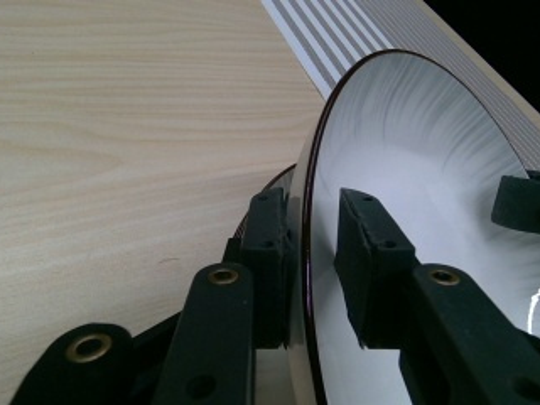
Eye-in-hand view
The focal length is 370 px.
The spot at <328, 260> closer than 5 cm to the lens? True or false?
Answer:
False.
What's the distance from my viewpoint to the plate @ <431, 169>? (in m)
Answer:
~0.171 m.
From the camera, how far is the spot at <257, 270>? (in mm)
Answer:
~77 mm.
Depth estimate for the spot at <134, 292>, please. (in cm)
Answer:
~15.1 cm.
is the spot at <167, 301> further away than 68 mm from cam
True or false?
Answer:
True.
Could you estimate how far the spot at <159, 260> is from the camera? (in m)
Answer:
~0.162 m.
